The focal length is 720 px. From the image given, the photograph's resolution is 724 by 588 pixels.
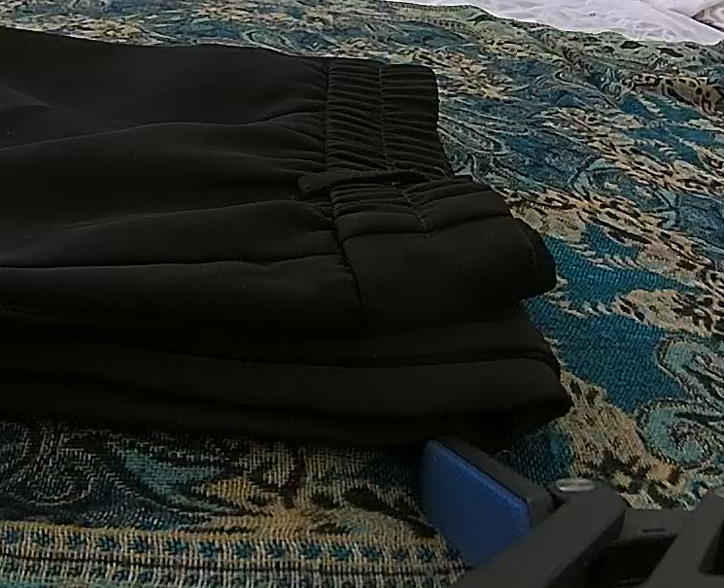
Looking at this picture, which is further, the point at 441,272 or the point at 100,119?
the point at 100,119

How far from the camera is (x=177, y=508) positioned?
133 millimetres

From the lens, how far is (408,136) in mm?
261

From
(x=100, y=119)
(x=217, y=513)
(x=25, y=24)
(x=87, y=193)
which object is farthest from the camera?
(x=25, y=24)

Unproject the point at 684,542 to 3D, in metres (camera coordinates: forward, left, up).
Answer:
(0.076, -0.039, -0.028)

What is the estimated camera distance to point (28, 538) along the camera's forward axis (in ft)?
0.39

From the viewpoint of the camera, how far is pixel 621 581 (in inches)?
3.38

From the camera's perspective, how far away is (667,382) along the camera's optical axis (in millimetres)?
199

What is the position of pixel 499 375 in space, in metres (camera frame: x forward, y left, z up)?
(0.162, -0.031, -0.018)

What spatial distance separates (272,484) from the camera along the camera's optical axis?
0.482 ft

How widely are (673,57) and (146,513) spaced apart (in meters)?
0.70

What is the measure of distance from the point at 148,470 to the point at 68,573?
0.03 m

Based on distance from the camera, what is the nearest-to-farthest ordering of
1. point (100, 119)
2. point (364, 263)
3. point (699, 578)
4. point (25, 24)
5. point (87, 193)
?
point (699, 578), point (364, 263), point (87, 193), point (100, 119), point (25, 24)

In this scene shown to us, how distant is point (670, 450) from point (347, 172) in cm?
12.0

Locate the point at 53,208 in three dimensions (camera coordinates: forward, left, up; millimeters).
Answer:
(186, 83, 24)

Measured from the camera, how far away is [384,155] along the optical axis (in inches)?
9.52

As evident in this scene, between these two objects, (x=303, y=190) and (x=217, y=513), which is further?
(x=303, y=190)

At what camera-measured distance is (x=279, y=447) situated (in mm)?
155

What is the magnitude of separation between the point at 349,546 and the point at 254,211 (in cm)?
8.7

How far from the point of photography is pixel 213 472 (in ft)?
0.48

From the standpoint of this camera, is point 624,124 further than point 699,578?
Yes

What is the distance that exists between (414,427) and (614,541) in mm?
76

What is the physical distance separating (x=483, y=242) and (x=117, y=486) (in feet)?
0.33
